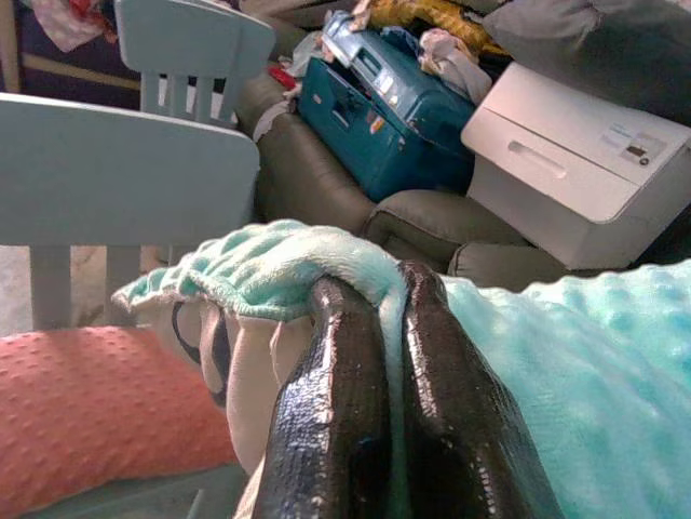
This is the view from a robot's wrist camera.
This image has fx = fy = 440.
Prompt: Who is nearer to the camera, the spot at (x=459, y=31) or the spot at (x=54, y=170)?
Response: the spot at (x=54, y=170)

Prompt: Who is nearer to the camera, the spot at (x=603, y=455) or the spot at (x=329, y=375)?
Response: the spot at (x=329, y=375)

Prompt: Who is nearer to the camera, the spot at (x=439, y=315) or the spot at (x=574, y=252)?
Response: the spot at (x=439, y=315)

